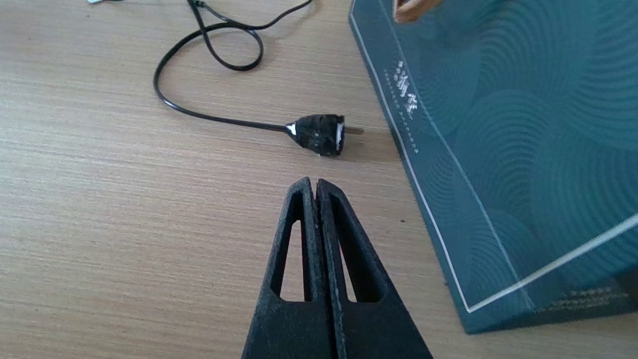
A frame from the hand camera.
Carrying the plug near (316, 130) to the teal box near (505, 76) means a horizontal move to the right in the frame.
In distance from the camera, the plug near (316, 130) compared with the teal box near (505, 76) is farther.
